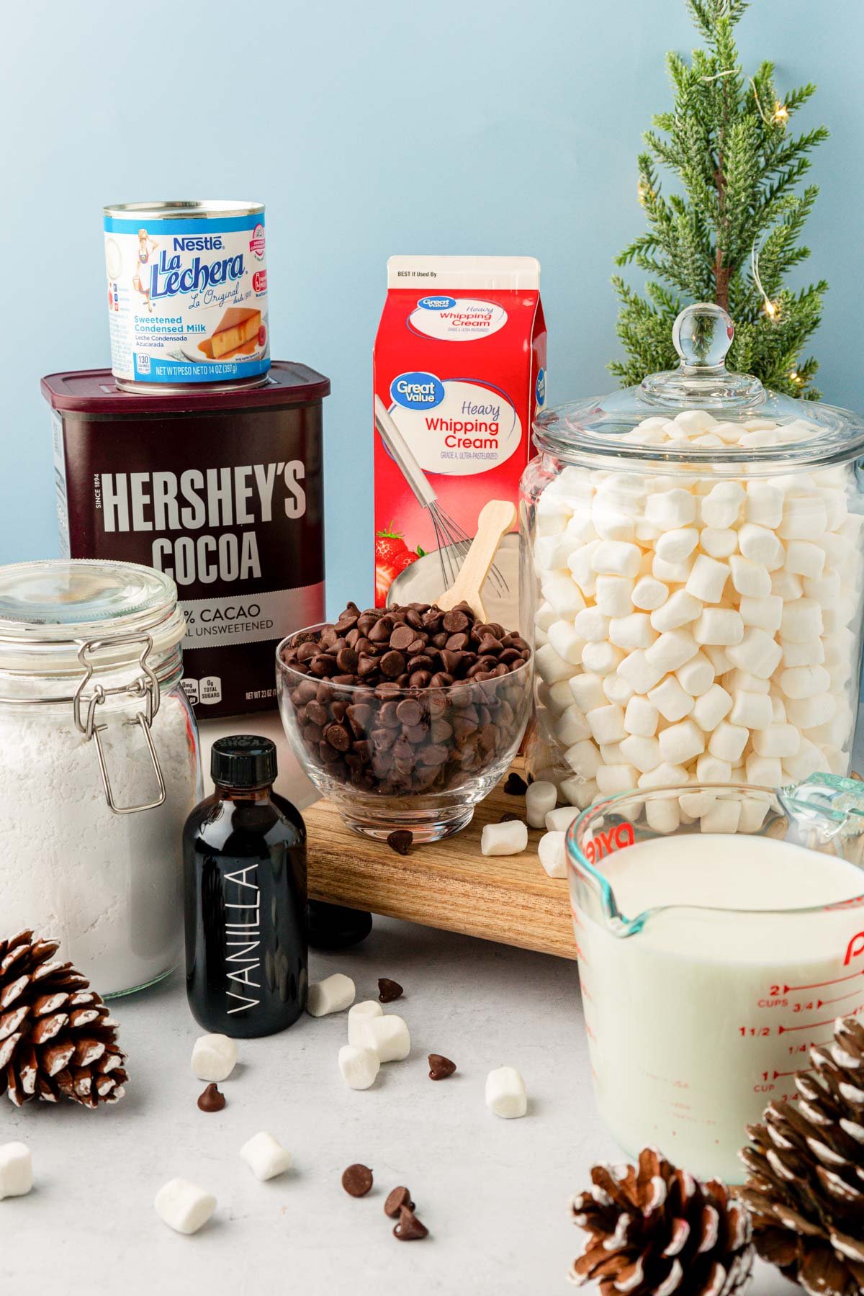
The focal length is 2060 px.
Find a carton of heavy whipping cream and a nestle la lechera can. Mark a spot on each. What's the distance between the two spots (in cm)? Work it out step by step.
Carton of heavy whipping cream: pixel (451, 399), depth ≈ 96.8 cm
Nestle la lechera can: pixel (186, 293), depth ≈ 90.8 cm
Difference across the image ≈ 12.4 cm
Depth difference = 96.8 - 90.8 = 6.0 cm
Distance = √(difference across the image² + depth difference²) = √(12.4² + 6.0²) = 13.8 cm
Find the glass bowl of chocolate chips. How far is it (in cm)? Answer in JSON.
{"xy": [406, 712], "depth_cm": 81.7}
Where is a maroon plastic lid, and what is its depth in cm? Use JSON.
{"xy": [173, 402], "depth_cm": 91.7}
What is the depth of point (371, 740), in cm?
83.0
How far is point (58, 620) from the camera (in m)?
0.80
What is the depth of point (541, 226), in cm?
110.7
